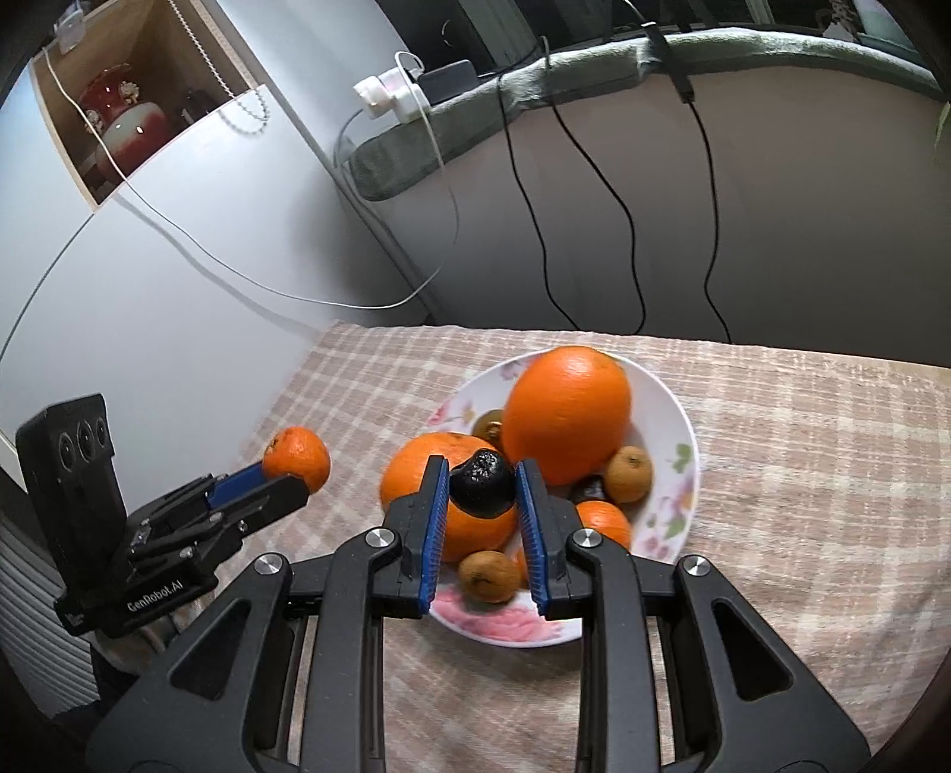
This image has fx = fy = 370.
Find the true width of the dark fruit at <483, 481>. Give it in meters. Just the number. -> 0.023
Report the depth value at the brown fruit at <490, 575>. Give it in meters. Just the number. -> 0.151
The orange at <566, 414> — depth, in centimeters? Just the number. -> 16.3
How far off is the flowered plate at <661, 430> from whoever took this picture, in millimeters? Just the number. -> 173
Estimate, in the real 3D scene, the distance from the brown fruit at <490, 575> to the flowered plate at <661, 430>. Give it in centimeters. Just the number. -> 11.2
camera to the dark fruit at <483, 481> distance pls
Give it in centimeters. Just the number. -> 11.9
